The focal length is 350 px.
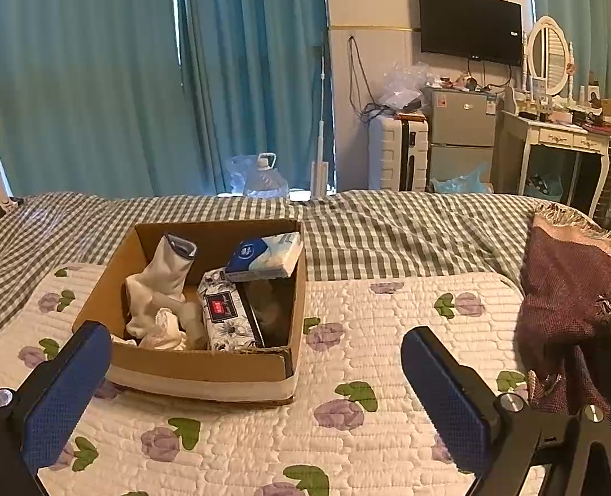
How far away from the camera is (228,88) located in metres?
2.04

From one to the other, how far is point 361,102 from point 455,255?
5.779 ft

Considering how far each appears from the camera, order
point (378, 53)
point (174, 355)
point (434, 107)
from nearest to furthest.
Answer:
point (174, 355) < point (434, 107) < point (378, 53)

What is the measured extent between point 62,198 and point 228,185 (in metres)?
1.61

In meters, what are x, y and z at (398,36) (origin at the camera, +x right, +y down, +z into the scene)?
(0.604, -1.254, 1.776)

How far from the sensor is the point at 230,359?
27.4 cm

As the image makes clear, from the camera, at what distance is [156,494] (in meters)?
0.24

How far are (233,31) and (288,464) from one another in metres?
2.27

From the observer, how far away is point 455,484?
236 mm

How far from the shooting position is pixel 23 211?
2.270 ft

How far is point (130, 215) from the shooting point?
0.66m

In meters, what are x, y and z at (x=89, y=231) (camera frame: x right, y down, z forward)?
(-0.434, -0.029, 0.607)

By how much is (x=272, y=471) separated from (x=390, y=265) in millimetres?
322

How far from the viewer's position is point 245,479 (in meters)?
0.26

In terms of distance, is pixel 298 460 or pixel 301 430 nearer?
pixel 298 460

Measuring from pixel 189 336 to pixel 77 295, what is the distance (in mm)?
266

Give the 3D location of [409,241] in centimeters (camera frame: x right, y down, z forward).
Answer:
(16.4, -0.9, 52.9)

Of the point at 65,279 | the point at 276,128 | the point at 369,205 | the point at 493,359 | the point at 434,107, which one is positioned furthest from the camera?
the point at 276,128

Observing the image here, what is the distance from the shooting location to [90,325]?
8.8 cm

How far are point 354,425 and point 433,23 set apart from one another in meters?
2.13

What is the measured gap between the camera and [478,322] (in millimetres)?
399

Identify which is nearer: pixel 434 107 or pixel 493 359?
pixel 493 359

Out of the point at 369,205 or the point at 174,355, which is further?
the point at 369,205
